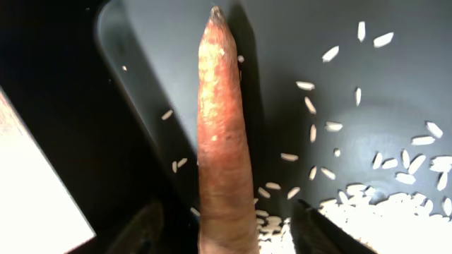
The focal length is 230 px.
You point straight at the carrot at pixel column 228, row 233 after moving 0.2 cm right and 0.2 cm down.
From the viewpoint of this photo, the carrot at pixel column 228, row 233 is 8.7 cm away.
